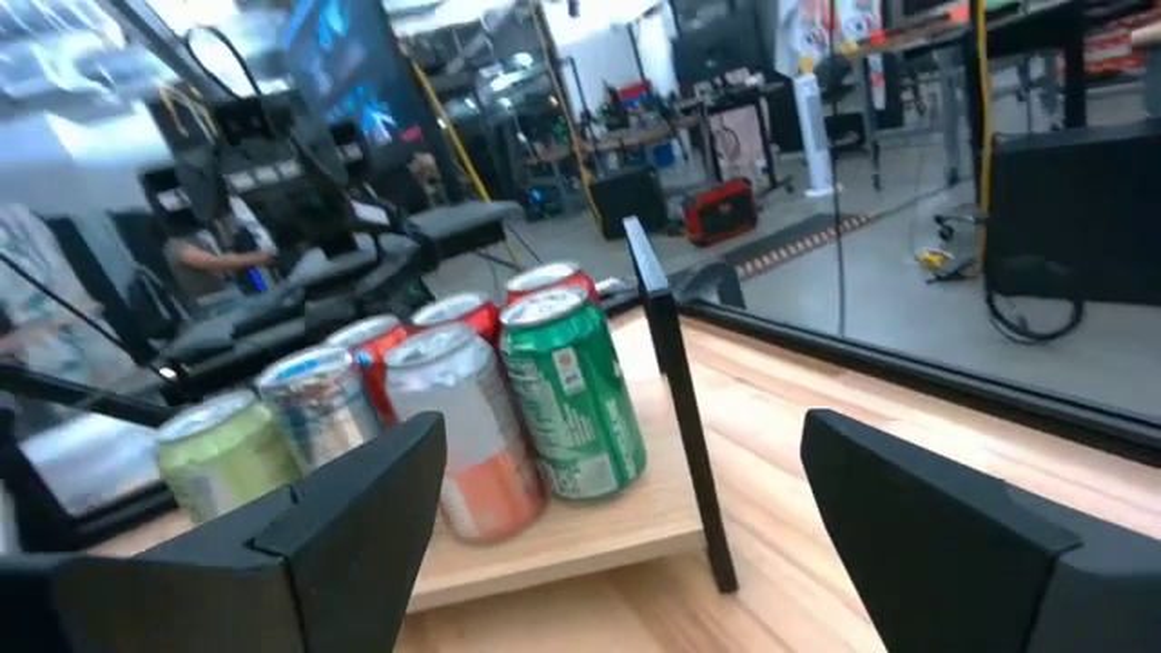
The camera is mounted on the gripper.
- In a photo editor, should I drag the green can @ (557, 352) right or left to bring it horizontally closer to the dark red can @ (372, 336)?
1: right
2: left
- 2
- Which way does the dark red can @ (372, 336) travel if it's shoved outward, away from the photo's middle, right or left?
1: left
2: right
- 1
